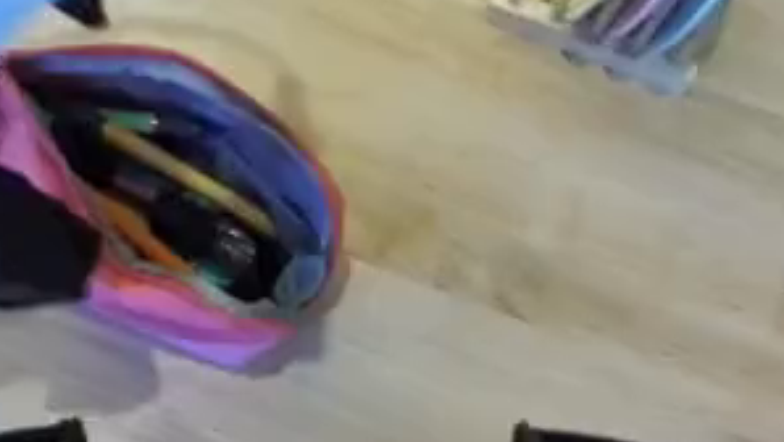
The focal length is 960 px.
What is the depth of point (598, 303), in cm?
52.2
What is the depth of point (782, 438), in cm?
50.5
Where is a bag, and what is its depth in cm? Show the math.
Location: (161, 295)
Opposite edges: (79, 48), (277, 346)
Size in the image = √((277 − 79)² + (346 − 48)²) = 358 px
Real size ≈ 16.5 cm
Distance from the camera = focal length × real size ÷ size in the image = 960 × 16.5 ÷ 358 = 44.2 cm
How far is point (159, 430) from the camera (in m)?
0.48
